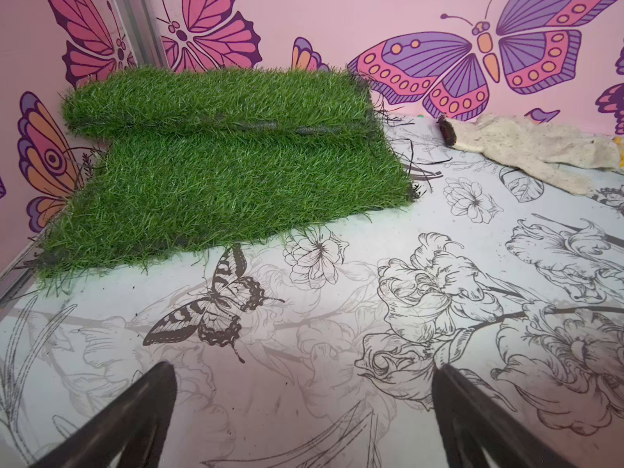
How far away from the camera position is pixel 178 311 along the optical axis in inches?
7.20

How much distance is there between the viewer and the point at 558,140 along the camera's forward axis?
13.71 inches

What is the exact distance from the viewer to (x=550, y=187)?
0.300m

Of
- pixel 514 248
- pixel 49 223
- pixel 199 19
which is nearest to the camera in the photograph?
pixel 514 248

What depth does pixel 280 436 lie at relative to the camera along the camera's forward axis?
0.144 m

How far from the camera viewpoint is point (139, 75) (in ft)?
1.048

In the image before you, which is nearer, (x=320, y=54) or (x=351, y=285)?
(x=351, y=285)

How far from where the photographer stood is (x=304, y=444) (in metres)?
0.142

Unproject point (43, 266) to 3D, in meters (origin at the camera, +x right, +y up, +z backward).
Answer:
(-0.196, -0.022, -0.185)

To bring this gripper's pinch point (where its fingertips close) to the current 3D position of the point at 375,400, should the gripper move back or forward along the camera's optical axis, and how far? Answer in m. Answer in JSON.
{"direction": "forward", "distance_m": 0.062}

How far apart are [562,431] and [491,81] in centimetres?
40.5

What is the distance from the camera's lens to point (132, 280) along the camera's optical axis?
195 millimetres

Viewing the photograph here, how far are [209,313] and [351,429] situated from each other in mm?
112

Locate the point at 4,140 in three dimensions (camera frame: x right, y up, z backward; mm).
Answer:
(-278, 79, -226)

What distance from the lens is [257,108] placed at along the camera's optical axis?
0.917 feet

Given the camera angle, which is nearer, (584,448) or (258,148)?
(584,448)

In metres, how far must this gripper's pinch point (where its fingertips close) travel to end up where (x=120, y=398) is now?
0.056

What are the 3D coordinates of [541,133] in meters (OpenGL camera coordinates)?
(0.308, 0.127, -0.360)

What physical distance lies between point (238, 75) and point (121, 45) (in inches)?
6.90

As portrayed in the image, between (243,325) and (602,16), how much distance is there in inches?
20.83

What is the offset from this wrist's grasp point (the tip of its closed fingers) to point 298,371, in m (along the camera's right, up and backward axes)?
(-0.006, -0.031, -0.069)

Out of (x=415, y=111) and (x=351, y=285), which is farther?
(x=415, y=111)

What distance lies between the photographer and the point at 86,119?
0.901 ft

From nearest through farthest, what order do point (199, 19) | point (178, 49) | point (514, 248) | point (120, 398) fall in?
point (120, 398), point (514, 248), point (199, 19), point (178, 49)

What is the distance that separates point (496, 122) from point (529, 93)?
0.108m

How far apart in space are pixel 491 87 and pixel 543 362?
0.369 metres

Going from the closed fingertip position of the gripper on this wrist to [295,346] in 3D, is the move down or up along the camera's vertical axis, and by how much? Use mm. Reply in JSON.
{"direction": "down", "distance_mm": 20}
